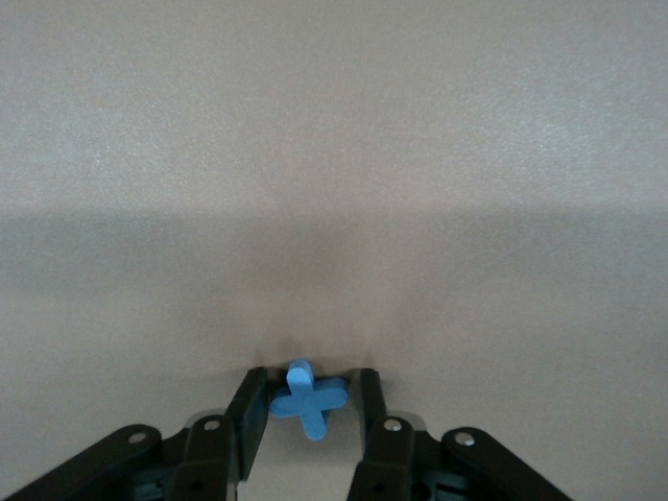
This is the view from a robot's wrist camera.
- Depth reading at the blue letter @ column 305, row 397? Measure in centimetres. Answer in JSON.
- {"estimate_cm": 15.0}
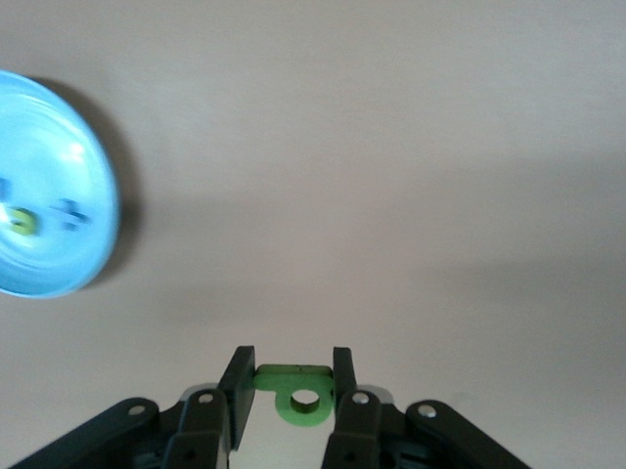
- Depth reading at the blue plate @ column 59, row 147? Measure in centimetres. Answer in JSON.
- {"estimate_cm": 33.3}
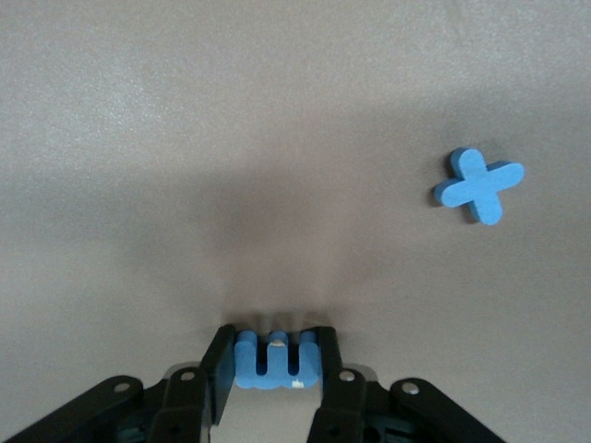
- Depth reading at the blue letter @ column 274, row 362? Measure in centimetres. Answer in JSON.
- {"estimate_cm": 14.5}
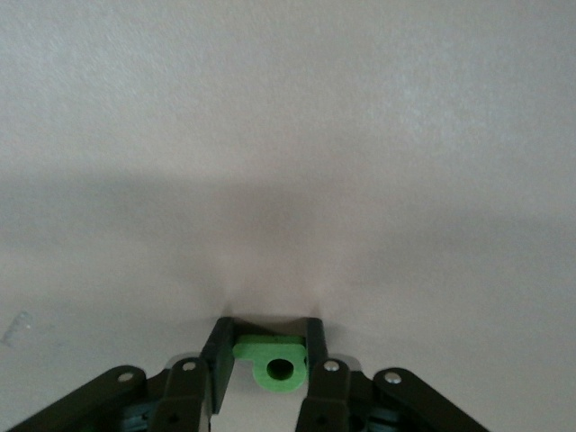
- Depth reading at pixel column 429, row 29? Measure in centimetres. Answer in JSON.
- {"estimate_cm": 13.3}
